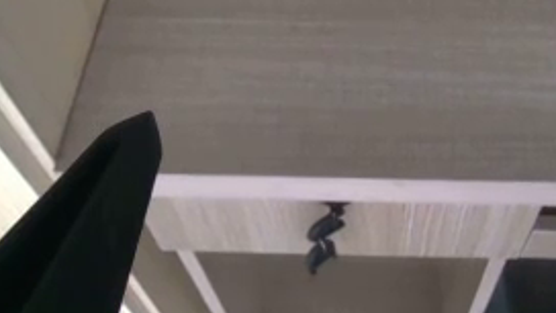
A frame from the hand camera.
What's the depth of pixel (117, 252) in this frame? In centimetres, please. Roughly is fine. About 11 centimetres.
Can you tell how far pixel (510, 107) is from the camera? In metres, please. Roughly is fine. The camera is 0.44 metres from pixel (510, 107).
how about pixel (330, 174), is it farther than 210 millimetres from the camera yes
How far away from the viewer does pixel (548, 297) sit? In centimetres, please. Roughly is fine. The camera is 108 centimetres from pixel (548, 297).
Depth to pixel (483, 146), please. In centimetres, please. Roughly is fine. About 42 centimetres from the camera.
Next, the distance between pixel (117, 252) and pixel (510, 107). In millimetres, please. Roughly 375 millimetres.
